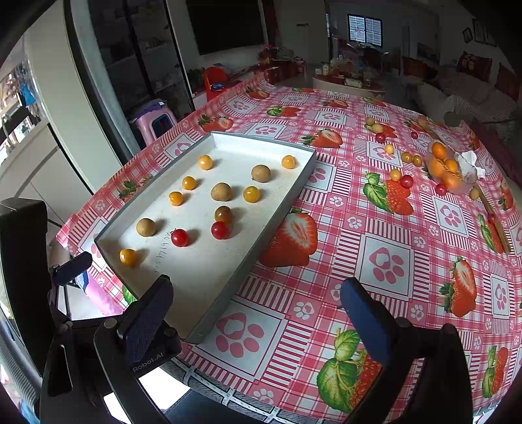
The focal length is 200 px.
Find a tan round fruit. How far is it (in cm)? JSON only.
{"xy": [222, 192], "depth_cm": 25.9}
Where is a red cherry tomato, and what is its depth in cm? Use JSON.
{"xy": [178, 237], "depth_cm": 22.3}
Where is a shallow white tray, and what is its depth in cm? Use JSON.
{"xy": [205, 271], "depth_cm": 21.2}
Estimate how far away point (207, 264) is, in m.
0.217
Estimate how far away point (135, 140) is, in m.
1.116
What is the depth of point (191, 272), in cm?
21.3
